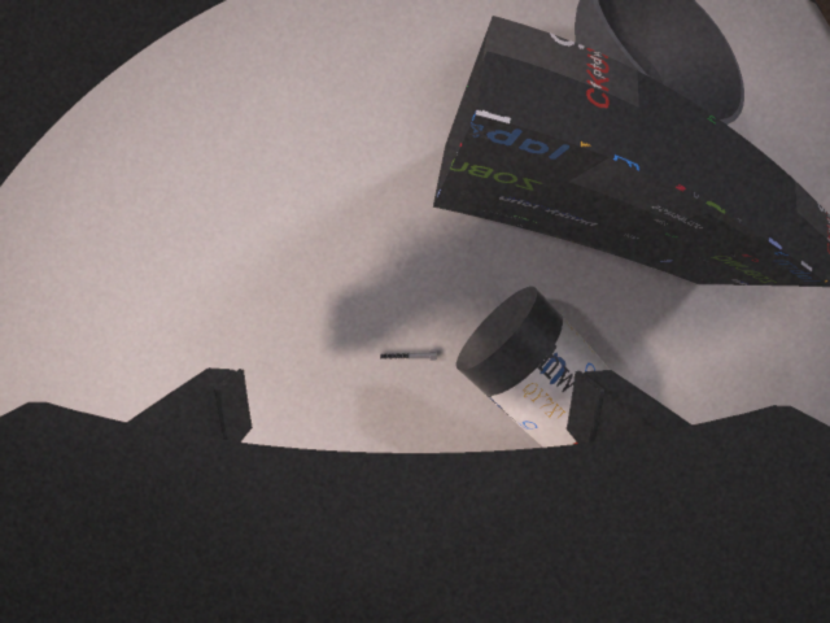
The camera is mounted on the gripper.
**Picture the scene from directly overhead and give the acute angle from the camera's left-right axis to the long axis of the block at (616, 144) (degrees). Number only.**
11

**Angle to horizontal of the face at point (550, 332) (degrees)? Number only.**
28

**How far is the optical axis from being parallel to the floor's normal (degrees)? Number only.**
5

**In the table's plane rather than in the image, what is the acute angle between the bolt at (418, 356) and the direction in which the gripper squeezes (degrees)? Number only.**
1

